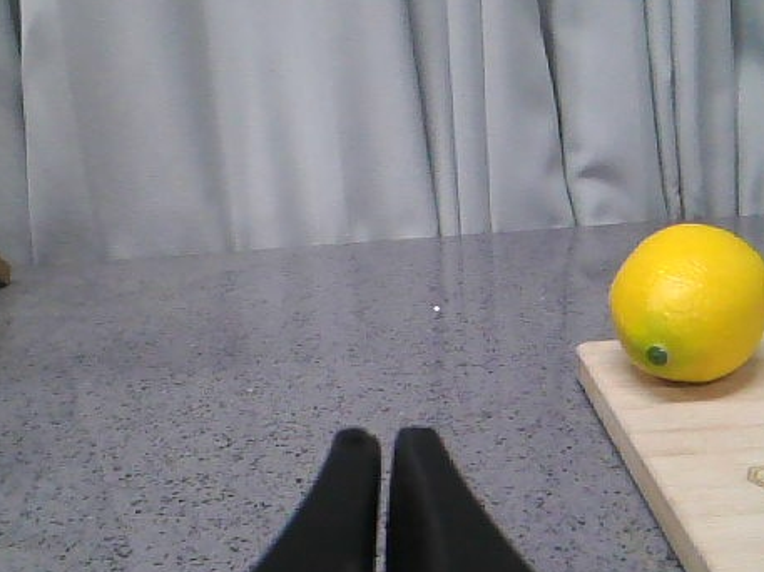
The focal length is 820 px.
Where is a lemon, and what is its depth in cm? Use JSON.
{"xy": [692, 290], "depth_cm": 34.6}
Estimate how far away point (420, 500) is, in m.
0.09
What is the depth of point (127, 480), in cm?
36.4
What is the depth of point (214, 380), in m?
0.46
